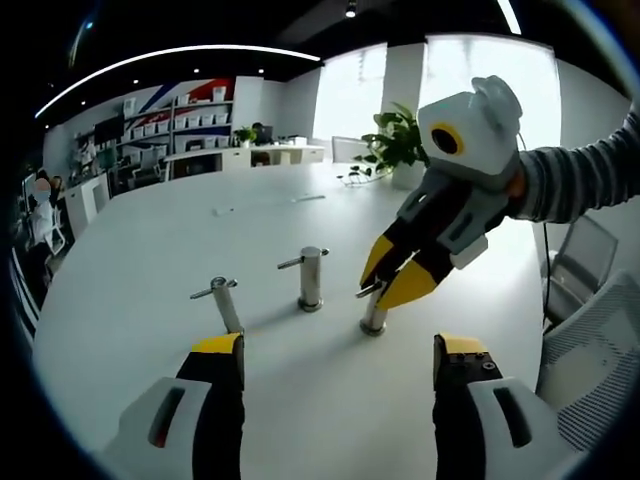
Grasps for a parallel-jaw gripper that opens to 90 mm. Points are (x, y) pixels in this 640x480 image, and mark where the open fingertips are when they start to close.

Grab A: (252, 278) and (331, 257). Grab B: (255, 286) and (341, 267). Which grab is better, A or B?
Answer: B

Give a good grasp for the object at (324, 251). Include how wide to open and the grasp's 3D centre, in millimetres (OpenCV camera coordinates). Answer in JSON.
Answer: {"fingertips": [[290, 276], [324, 285]], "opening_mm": 35, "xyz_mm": [-24, 34, 197]}

